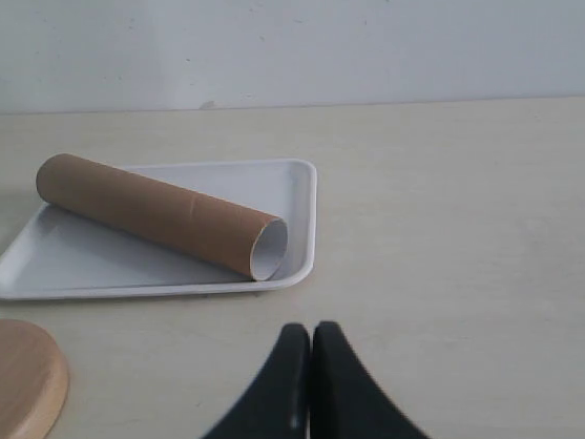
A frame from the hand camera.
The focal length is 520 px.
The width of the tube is 0.051 meters.
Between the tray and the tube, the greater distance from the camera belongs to the tray.
